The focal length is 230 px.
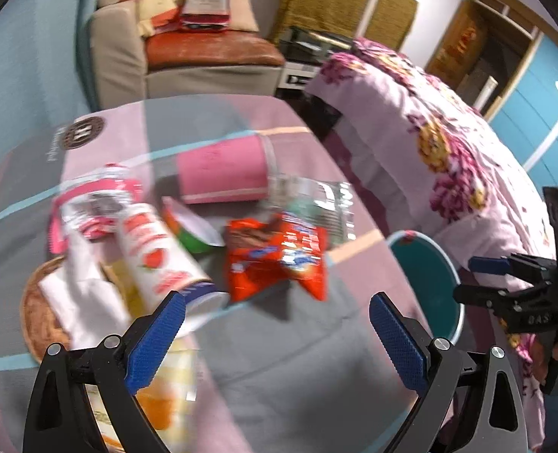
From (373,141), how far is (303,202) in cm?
45.3

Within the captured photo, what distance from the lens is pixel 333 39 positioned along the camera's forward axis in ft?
3.584

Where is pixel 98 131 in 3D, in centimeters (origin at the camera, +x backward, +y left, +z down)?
(-25.8, 27.9, -14.9)

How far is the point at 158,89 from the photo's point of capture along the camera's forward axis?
78.2 cm

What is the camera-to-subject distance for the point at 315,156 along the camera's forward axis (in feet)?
1.098

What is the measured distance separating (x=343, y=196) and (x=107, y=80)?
3.390 ft

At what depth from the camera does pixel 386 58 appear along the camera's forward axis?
0.618m

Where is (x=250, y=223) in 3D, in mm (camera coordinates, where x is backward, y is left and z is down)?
(-217, 26, -3)

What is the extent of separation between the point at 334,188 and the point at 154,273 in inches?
7.82

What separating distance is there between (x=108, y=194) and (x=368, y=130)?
0.617 meters

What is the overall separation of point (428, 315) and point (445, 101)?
77.3 cm

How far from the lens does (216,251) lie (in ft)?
0.706

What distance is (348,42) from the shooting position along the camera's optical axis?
1.188 metres

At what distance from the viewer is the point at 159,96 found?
809 millimetres

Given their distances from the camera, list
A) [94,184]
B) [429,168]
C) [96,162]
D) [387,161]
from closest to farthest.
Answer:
1. [94,184]
2. [96,162]
3. [429,168]
4. [387,161]

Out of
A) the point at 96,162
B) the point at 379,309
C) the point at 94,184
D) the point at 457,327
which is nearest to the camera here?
the point at 379,309

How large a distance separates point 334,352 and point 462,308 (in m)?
0.335

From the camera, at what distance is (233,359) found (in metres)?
0.166

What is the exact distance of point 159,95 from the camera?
2.650 feet

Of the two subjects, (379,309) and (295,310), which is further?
(295,310)

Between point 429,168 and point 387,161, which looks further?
point 387,161

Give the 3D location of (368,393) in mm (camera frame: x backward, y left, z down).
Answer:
(-172, -88, 163)

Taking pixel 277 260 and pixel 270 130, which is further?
pixel 270 130
